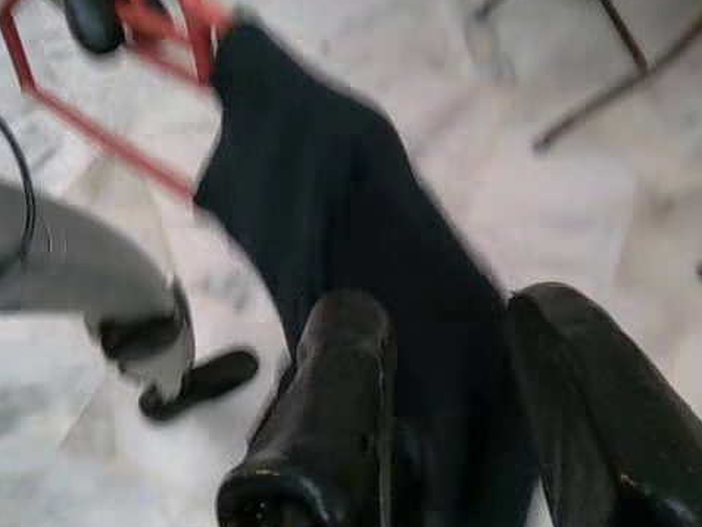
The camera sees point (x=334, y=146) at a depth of 21.5 cm.
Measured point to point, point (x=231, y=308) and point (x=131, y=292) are 47.3 cm apart.
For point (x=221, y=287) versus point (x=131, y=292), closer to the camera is point (x=131, y=292).
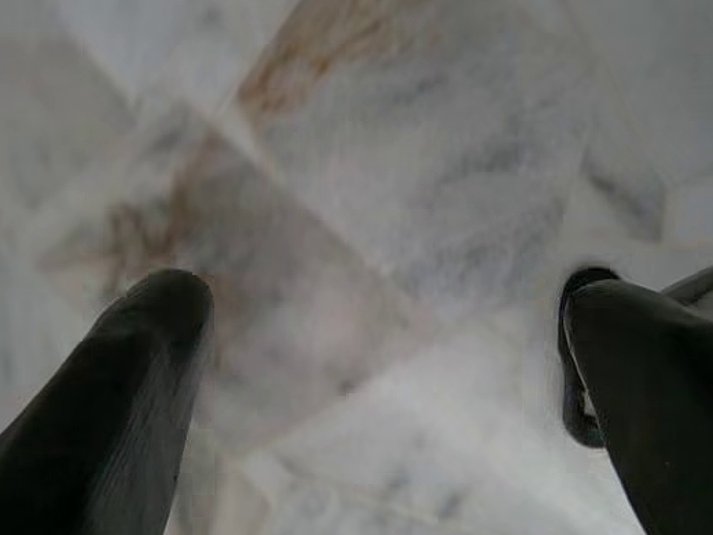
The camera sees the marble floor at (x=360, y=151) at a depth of 63.5 cm.
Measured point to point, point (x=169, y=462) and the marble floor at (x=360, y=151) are 57.9 cm apart.
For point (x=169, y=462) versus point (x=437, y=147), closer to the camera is point (x=169, y=462).
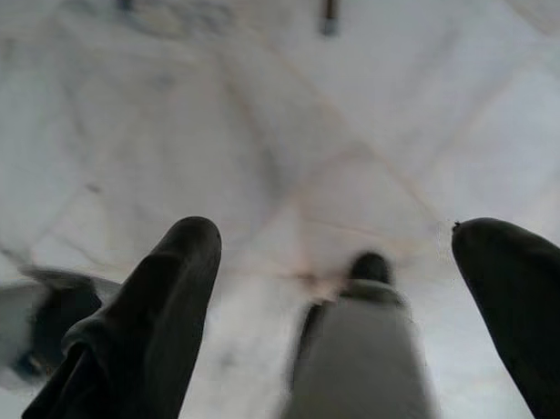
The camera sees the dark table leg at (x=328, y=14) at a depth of 54.1 cm.
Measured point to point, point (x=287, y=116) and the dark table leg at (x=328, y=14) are 16.3 cm apart.
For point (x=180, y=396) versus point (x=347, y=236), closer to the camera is point (x=180, y=396).
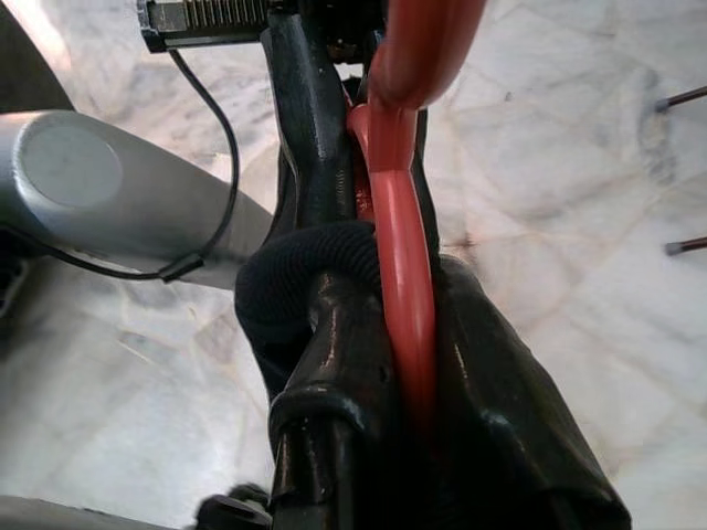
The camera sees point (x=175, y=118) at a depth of 118.3 cm.
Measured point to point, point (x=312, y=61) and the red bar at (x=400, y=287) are 7.1 cm apart.
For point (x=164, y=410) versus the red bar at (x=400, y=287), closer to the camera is the red bar at (x=400, y=287).
